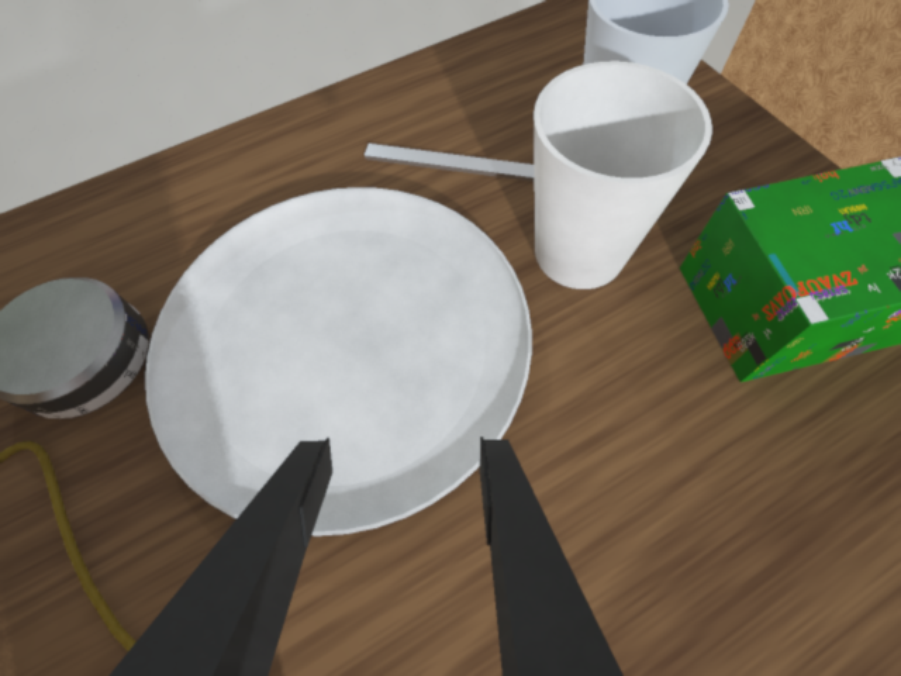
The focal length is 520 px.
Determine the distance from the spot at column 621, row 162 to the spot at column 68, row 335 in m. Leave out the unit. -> 0.35
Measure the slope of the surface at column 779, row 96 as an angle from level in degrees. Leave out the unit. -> 90
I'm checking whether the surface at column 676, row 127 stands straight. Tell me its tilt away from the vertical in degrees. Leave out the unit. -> 7
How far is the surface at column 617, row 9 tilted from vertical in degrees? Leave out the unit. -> 7
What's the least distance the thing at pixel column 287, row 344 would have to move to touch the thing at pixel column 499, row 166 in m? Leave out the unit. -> 0.04
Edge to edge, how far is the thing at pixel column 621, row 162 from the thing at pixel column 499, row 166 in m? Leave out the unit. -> 0.03
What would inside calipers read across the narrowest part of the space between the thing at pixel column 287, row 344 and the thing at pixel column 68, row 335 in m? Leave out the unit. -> 0.01
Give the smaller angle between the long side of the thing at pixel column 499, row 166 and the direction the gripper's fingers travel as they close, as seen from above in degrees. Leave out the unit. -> 12
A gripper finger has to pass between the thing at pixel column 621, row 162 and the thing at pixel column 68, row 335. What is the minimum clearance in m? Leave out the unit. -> 0.26
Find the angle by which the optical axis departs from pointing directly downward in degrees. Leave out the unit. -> 27
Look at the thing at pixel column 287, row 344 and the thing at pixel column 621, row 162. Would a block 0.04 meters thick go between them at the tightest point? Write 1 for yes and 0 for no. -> 0
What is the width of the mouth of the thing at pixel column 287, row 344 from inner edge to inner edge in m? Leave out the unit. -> 0.23
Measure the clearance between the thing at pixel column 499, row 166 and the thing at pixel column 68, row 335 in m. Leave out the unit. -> 0.20
